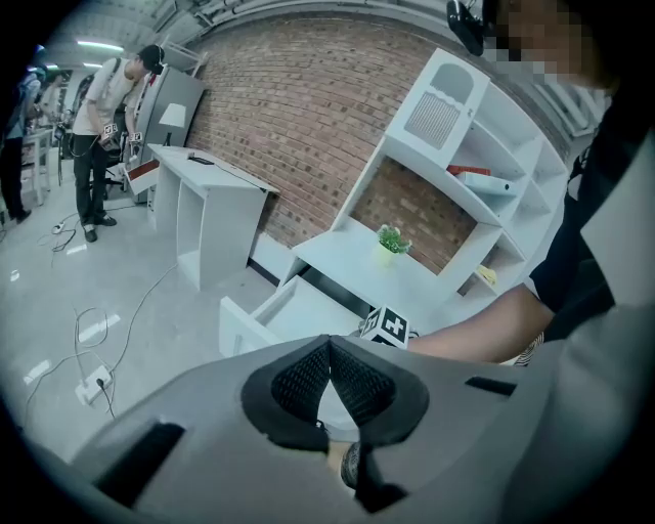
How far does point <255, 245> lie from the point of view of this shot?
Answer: approximately 126.8 cm
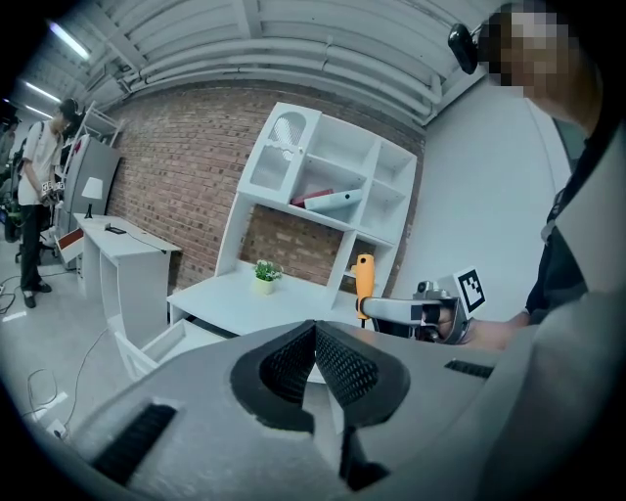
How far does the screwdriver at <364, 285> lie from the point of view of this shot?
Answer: approximately 19.4 cm
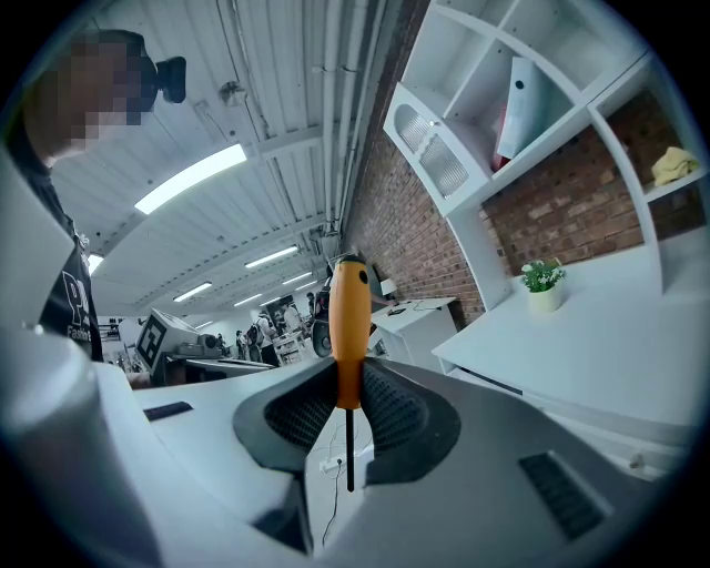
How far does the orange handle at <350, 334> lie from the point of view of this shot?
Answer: approximately 10.0 cm
